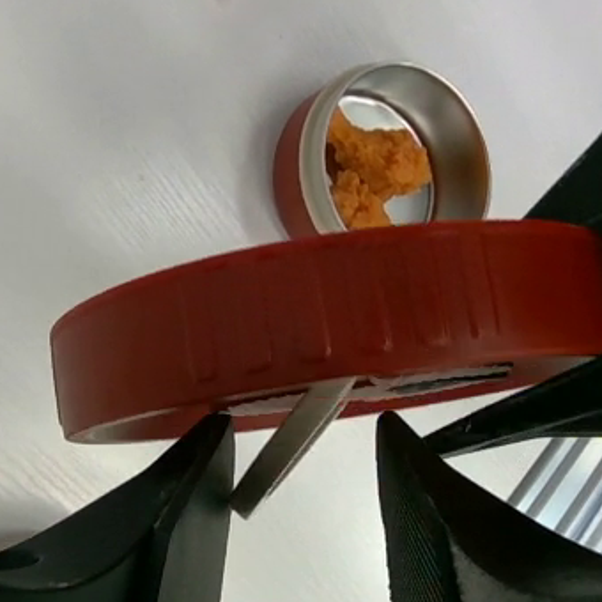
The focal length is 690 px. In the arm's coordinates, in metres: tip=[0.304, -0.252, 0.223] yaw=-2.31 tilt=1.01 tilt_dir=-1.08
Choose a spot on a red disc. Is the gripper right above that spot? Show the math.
Red disc: pixel (438, 312)
Spot straight below the gripper: (99, 401)
Offset right in the image ≈ -0.009 m, ignoring height (the point only appears right of the landing spot because of the viewpoint)
Offset up in the image ≈ 0.020 m
Image right, in the arm's axes = (cos(yaw), sin(yaw)) = (cos(-2.31), sin(-2.31)) = (-0.674, -0.739)
Image up, in the arm's axes = (-sin(yaw), cos(yaw)) = (0.739, -0.674)
Move = offset right * image right + offset up * image up = -0.009 * (-0.674, -0.739) + 0.020 * (0.739, -0.674) = (0.021, -0.007) m
Goal = tip + move = (0.304, -0.252) + (0.021, -0.007) = (0.325, -0.259) m
Distance to move = sqrt(0.021^2 + (-0.007)^2) = 0.022 m
Lined up (within 0.02 m)? 0.022 >= 0.02, so no
